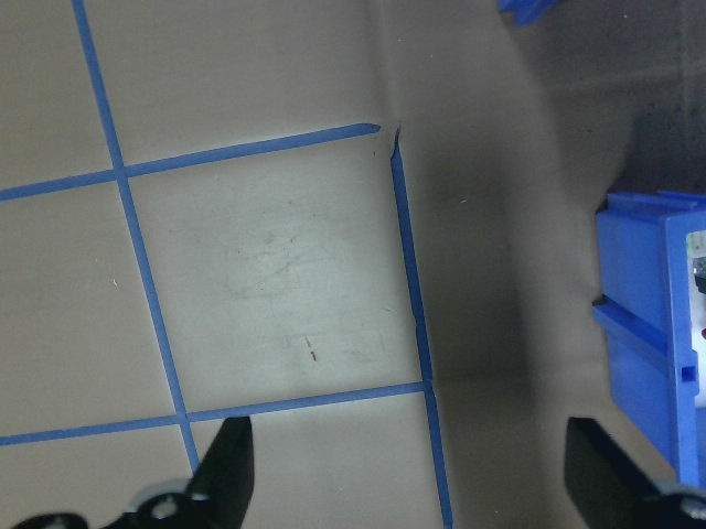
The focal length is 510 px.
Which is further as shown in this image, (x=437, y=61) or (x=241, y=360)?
(x=241, y=360)

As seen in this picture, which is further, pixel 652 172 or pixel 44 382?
pixel 44 382

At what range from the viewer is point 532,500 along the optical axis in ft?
1.615

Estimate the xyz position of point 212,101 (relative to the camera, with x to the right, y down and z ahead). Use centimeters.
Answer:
(-12.3, -13.8, 43.1)

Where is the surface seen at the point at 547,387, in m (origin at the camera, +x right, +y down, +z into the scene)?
(0.174, 0.112, 0.468)

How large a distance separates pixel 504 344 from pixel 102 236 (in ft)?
1.236

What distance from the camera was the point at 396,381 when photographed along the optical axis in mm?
475

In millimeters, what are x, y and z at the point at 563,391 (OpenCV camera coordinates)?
(188, 116, 468)

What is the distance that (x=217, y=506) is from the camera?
0.110 meters

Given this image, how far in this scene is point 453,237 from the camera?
1.457 feet

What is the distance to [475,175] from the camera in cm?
43.2

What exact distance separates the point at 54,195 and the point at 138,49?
0.494 feet

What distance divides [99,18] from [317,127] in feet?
0.659

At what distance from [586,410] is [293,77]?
39.5 cm

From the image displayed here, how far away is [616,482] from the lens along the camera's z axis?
0.363ft

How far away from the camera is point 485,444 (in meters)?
0.483

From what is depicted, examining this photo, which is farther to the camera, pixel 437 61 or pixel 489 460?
pixel 489 460

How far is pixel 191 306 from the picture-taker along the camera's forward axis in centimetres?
47.1

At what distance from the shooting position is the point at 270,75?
424 millimetres

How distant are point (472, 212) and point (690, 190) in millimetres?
180

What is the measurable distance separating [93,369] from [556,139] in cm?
47.1
